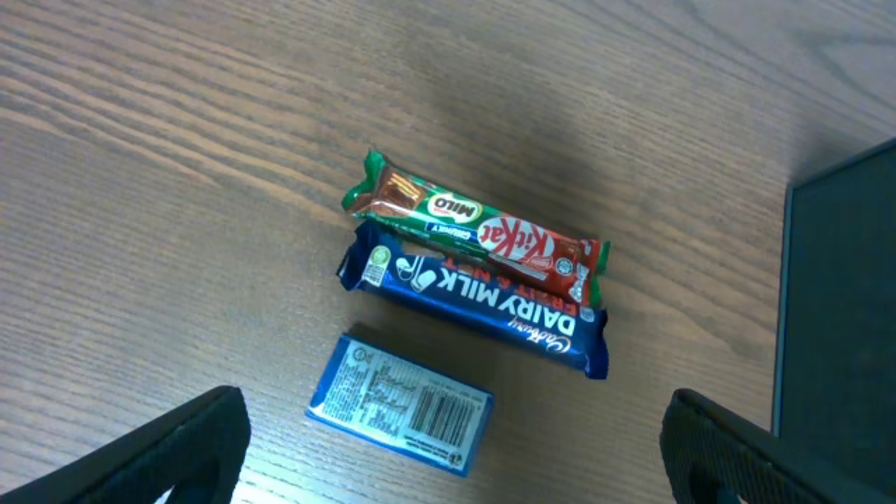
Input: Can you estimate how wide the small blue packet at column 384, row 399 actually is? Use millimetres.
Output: 37
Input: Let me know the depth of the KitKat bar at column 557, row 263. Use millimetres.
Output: 233
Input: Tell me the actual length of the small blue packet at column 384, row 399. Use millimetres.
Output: 74
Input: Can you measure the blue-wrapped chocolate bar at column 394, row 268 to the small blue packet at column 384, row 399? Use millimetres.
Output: 61
